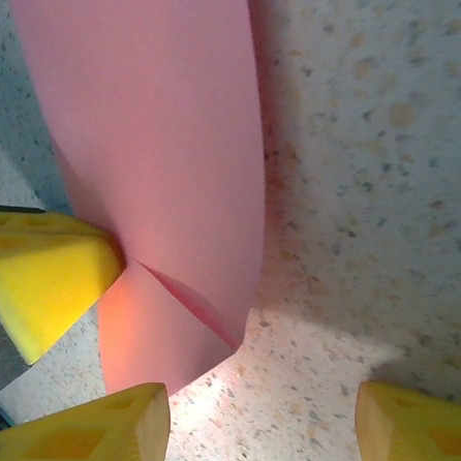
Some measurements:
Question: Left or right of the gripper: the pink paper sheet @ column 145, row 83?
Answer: left

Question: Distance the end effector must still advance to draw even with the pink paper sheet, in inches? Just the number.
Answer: 1.6

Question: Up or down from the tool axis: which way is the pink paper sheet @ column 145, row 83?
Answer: up

